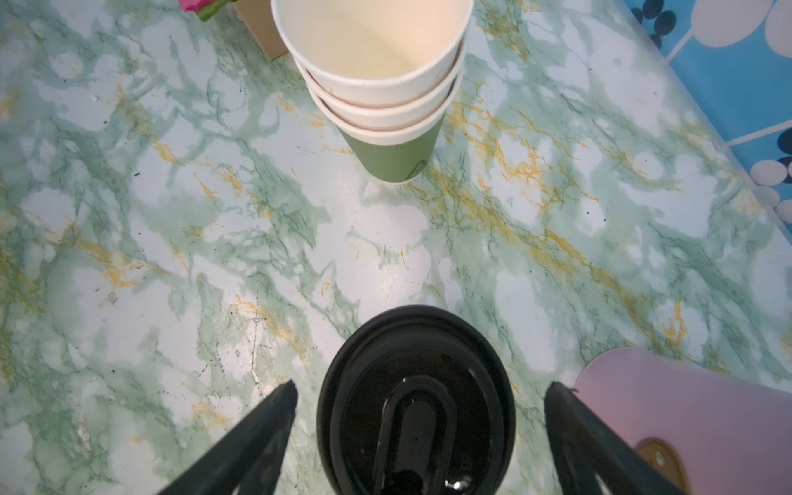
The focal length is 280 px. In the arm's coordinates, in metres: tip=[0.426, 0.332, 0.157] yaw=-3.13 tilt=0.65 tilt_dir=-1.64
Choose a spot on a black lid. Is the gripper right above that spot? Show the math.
Black lid: at (416, 411)
Spot straight below the gripper: (409, 382)
Error right in the image ≈ 0.002 m
Error up in the image ≈ -0.010 m
Image right, in the arm's axes = (cos(yaw), sin(yaw)) = (cos(-3.13), sin(-3.13)) = (-1.000, -0.012)
Image up, in the arm's axes = (-sin(yaw), cos(yaw)) = (0.012, -1.000)
Move = error right · image right + error up · image up = 0.002 · (-1.000, -0.012) + (-0.010) · (0.012, -1.000) = (-0.002, 0.010) m
Goal = tip + move = (0.426, 0.332) + (-0.002, 0.010) = (0.424, 0.342) m
Distance to move = √((-0.002)² + 0.010²) = 0.010 m
Lined up (within 0.02 m)? 0.010 < 0.02, so yes
